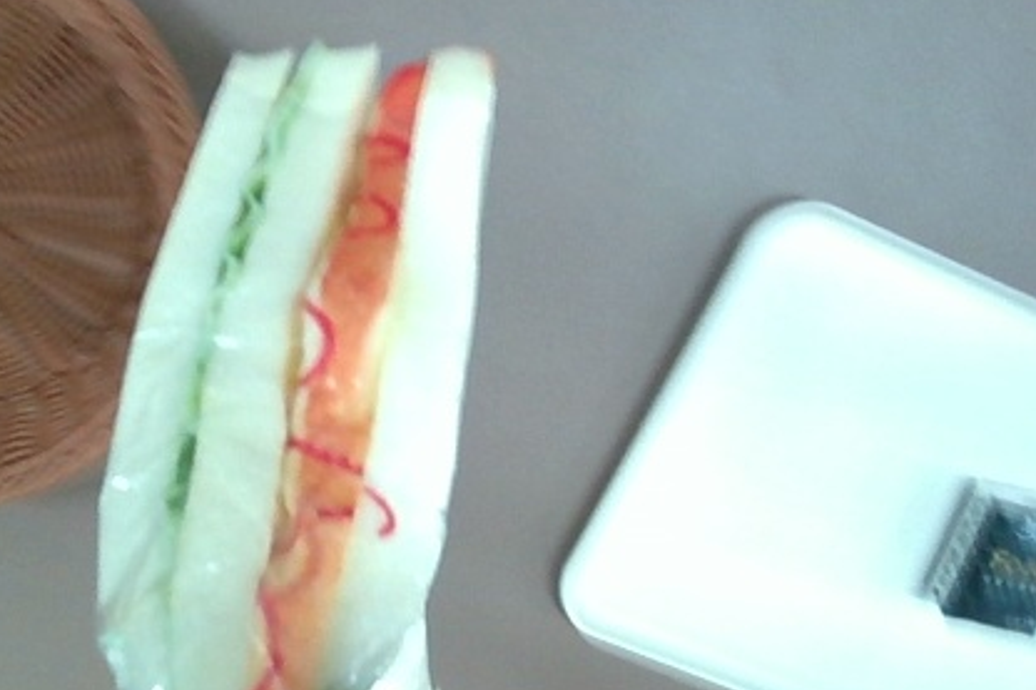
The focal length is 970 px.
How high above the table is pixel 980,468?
0.0 centimeters.
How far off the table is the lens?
47.8 centimeters.
